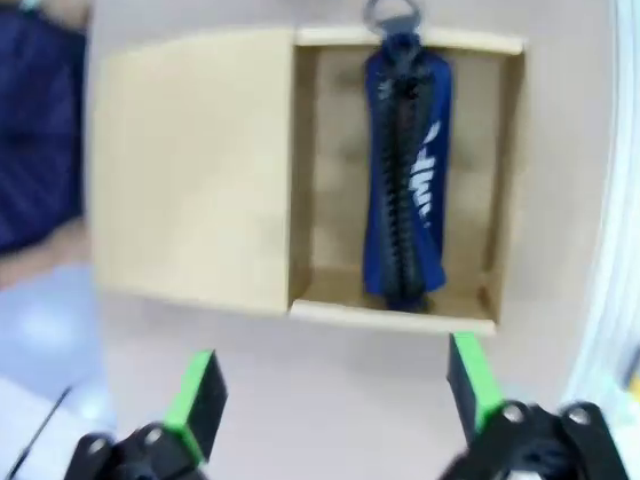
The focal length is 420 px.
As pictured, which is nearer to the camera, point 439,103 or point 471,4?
point 439,103

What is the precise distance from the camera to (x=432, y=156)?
308mm

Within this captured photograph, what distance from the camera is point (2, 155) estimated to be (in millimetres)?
383

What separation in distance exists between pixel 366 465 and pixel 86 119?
0.581 metres

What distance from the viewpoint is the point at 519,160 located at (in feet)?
0.983

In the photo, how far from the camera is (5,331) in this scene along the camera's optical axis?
1.752 m

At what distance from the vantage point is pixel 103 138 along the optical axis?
35.8 cm

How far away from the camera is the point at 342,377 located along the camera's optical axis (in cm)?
45.5

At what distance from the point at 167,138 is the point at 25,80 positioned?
255 mm

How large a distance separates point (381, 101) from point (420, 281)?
142mm

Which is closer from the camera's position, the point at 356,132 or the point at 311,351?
the point at 356,132

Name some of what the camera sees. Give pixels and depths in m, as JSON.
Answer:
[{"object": "box", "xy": [510, 172], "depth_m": 0.322}]

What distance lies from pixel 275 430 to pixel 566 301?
37.8 cm

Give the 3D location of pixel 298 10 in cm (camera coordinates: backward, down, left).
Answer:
(-36.6, -22.4, 2.2)

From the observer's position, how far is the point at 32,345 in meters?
1.722

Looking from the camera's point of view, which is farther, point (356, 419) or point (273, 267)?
point (356, 419)

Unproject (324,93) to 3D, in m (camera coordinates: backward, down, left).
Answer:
(-0.386, -0.142, -0.004)

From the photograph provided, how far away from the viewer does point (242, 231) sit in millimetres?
346
